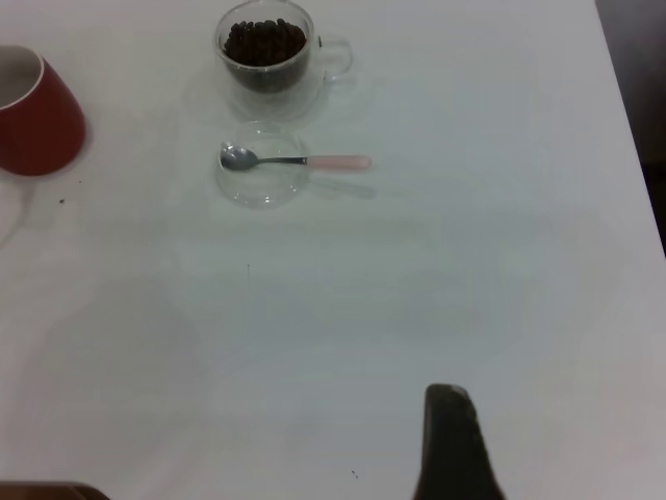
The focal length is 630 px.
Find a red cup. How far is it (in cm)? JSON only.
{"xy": [43, 124], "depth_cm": 53.4}
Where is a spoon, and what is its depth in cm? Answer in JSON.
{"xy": [236, 158], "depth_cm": 57.6}
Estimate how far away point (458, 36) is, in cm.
64.6
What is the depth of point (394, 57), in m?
0.637
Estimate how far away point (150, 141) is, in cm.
60.2
